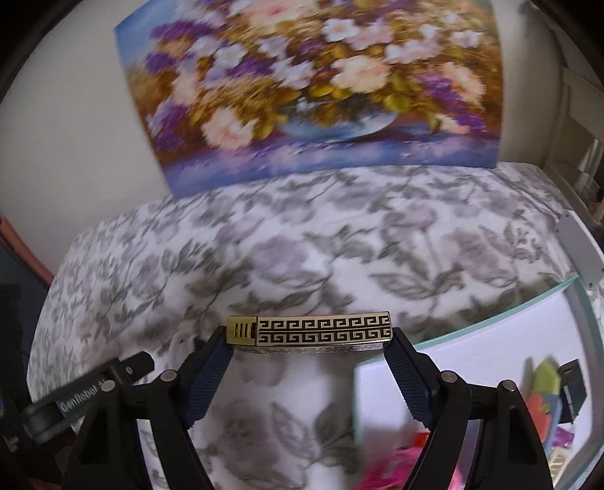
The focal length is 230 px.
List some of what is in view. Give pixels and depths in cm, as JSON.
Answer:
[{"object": "flower painting", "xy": [309, 86], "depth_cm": 24.0}, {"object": "floral bedspread", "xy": [263, 257], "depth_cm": 23.7}, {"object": "flat gold-and-black lighter", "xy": [309, 331], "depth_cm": 10.8}]

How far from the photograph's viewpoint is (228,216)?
0.308 meters

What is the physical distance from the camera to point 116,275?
0.969ft

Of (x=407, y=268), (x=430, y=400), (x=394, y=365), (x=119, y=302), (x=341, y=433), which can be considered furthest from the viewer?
(x=119, y=302)

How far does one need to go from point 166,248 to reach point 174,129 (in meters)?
0.192

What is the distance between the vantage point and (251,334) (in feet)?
0.351

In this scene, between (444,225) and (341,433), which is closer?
(341,433)

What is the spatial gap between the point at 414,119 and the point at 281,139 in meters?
0.197

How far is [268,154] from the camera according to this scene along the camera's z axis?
12.47 inches

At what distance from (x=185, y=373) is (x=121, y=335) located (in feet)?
0.767

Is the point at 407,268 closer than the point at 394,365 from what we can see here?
No

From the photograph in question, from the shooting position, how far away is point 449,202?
0.252 metres

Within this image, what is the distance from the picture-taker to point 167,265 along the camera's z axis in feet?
0.916

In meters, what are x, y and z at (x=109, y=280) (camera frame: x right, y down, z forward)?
(-0.339, 0.025, 0.293)

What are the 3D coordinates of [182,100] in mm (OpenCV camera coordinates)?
(-185, -248, 246)

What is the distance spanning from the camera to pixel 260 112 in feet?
0.883

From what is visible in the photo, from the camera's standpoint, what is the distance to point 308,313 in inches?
7.99

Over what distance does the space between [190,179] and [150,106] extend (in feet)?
0.518
